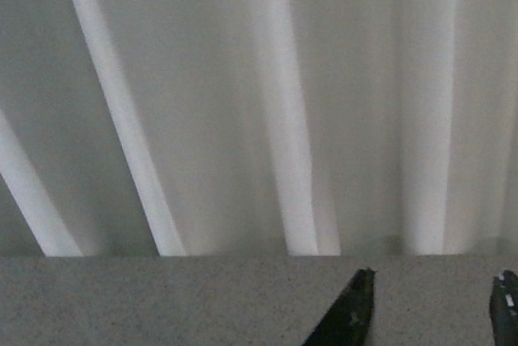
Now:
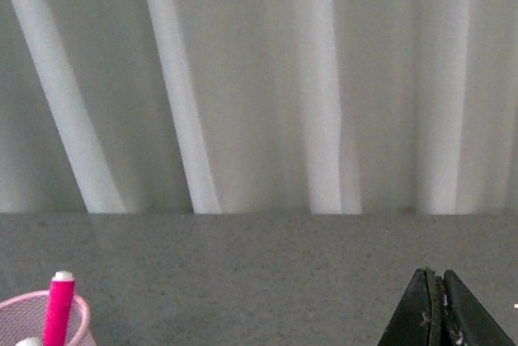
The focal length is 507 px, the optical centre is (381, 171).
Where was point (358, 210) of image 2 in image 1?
[337, 251]
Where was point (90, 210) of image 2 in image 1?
[46, 254]
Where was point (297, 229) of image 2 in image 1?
[269, 276]
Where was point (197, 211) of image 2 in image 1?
[161, 253]
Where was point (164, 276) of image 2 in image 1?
[118, 340]
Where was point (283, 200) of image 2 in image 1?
[256, 235]
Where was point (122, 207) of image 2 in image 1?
[78, 250]
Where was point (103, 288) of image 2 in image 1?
out of view
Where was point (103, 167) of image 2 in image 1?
[52, 210]
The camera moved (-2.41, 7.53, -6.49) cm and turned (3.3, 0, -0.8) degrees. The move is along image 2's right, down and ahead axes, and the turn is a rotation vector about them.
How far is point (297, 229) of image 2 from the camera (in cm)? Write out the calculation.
Match in image 1: (269, 276)
Lens distortion: small
With the camera's turn undone = (269, 276) rotated by (-3.3, 0, 0.8) degrees = (266, 305)
Shift in y = 305 - 229 = 76 px
Pixels from centre = 305 - 171 = 134 px
Depth = (focal length * move down - pixels from centre * move ahead) / shift = (507 * 7.53 - 134 * (-6.49)) / 76 = (3817.71 - (-869.66)) / 76 = 4687.37 / 76 = 61.7 cm
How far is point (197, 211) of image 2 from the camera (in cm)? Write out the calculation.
Match in image 1: (161, 253)
Lens distortion: small
With the camera's turn undone = (161, 253) rotated by (-3.3, 0, 0.8) degrees = (157, 280)
Shift in y = 280 - 211 = 69 px
Pixels from centre = 280 - 171 = 109 px
Depth = (focal length * move down - pixels from centre * move ahead) / shift = (507 * 7.53 - 109 * (-6.49)) / 69 = (3817.71 - (-707.41)) / 69 = 4525.12 / 69 = 65.6 cm
